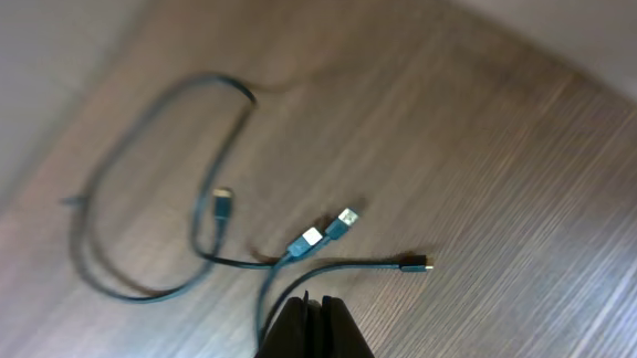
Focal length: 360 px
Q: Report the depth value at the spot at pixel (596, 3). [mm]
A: 251
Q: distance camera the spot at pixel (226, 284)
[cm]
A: 32.8
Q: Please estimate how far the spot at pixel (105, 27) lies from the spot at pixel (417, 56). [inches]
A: 11.9
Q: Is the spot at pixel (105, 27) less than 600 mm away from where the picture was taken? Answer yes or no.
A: Yes.
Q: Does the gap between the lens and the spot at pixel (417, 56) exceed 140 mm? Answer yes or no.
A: Yes.
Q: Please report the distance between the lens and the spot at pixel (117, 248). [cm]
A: 34.8
